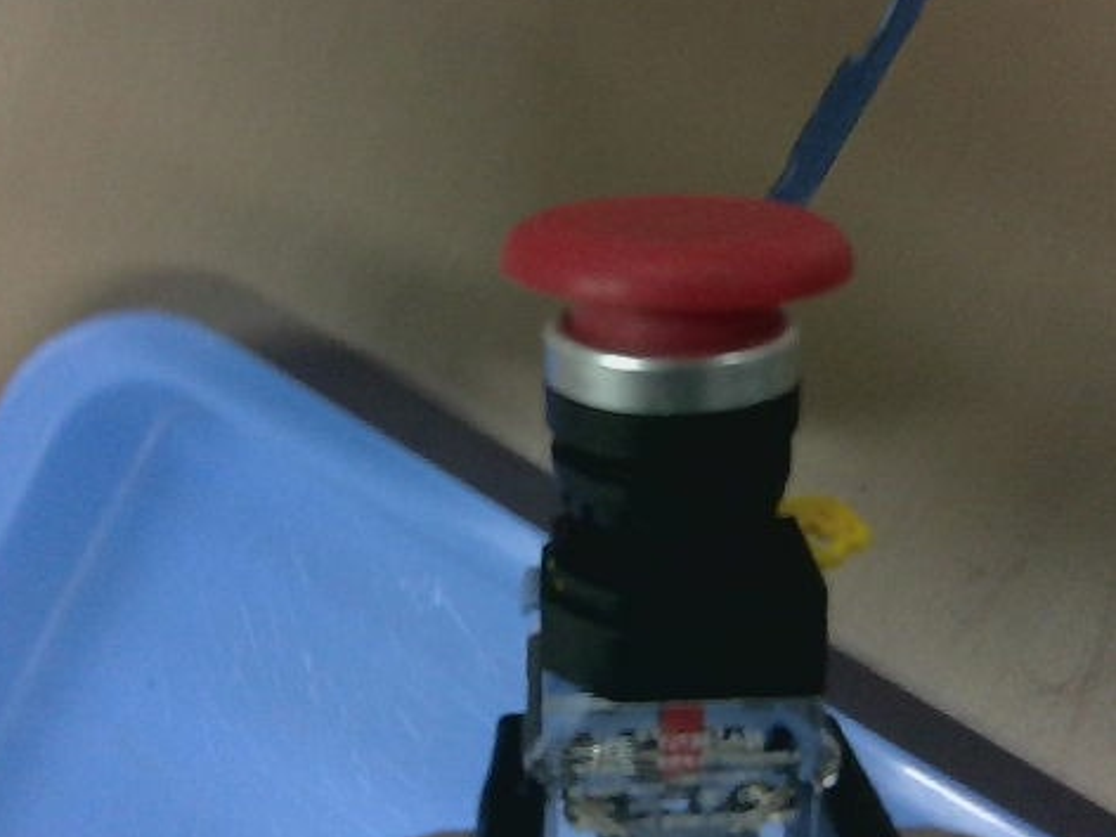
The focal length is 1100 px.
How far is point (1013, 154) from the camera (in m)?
0.26
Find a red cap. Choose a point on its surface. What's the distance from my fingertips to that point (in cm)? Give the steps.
Where the fingertips would meet: at (665, 780), depth: about 16.0 cm
Red cap: at (660, 275), depth: about 12.0 cm
Forward = object depth - fingertip depth = 12.0 - 16.0 = -4.0 cm
Right of the fingertips: about -0.4 cm
Down from the fingertips: about -7.0 cm
Straight-line distance = sqrt(forward^2 + right^2 + down^2) = sqrt((-4.0)^2 + (-0.4)^2 + (-7.0)^2) = 8.1 cm
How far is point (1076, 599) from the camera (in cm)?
27.3
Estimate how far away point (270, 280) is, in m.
0.27
